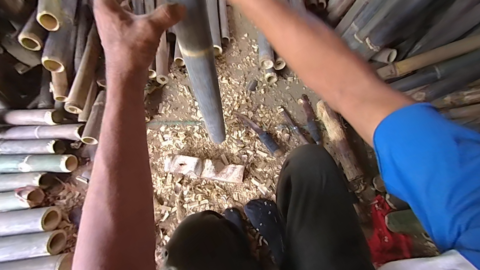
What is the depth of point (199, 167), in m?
0.756
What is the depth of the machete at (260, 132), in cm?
87.4
